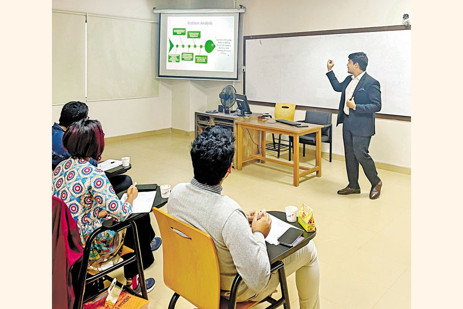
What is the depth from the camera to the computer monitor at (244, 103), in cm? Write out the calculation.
Edges: (239, 93), (246, 114)
True span across the view ≈ 31.6 cm
Span in the image = √((246 − 239)² + (114 − 93)²) = 22 px
Focal length ≈ 380 px
Depth = focal length × true span ÷ span in the image = 380 × 31.6 ÷ 22 = 545.8 cm
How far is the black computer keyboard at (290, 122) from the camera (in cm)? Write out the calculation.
Edges: (275, 119), (307, 126)
True span across the view ≈ 41.5 cm
Span in the image = √((307 − 275)² + (126 − 119)²) = 33 px
Depth = focal length × true span ÷ span in the image = 380 × 41.5 ÷ 33 = 477.9 cm
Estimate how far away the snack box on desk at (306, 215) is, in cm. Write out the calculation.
Edges: (302, 202), (307, 232)
True span across the view ≈ 14.4 cm
Span in the image = √((307 − 302)² + (232 − 202)²) = 30 px
Depth = focal length × true span ÷ span in the image = 380 × 14.4 ÷ 30 = 182.4 cm
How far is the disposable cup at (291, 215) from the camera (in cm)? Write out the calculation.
Edges: (291, 205), (291, 222)
True span across the view ≈ 8.4 cm
Span in the image = 222 − 205 = 17 px
Depth = focal length × true span ÷ span in the image = 380 × 8.4 ÷ 17 = 187.8 cm
